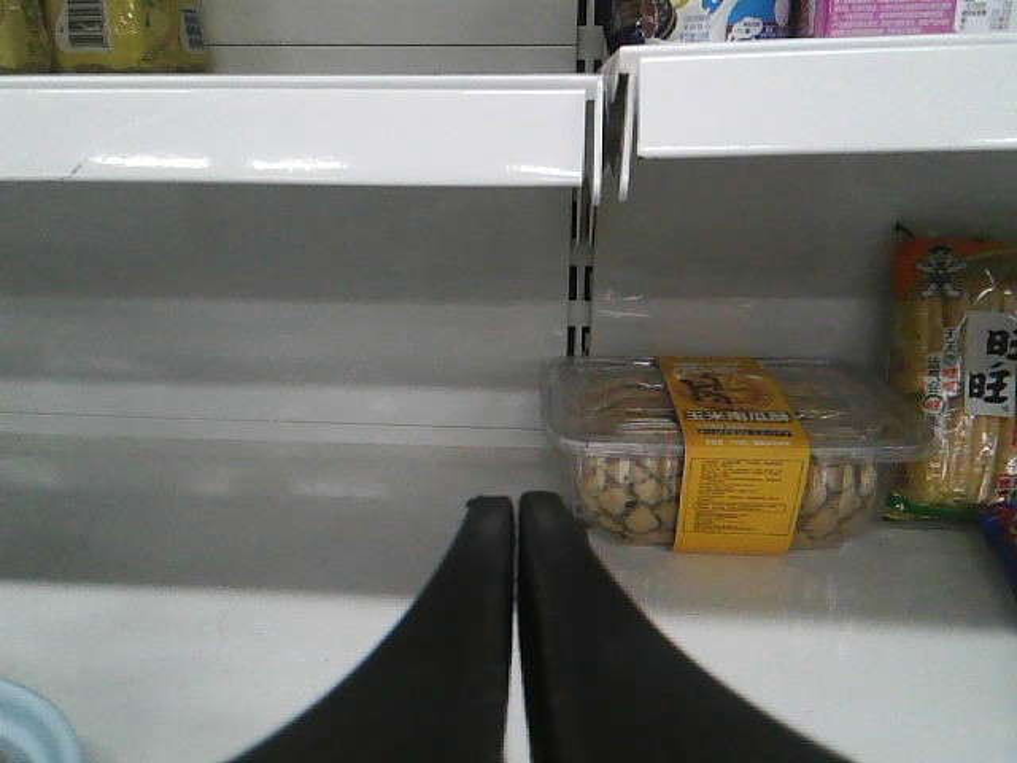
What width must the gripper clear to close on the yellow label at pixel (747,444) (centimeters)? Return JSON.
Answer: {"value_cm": 6.9}
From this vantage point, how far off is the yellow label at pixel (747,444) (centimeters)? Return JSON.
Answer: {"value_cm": 45.6}
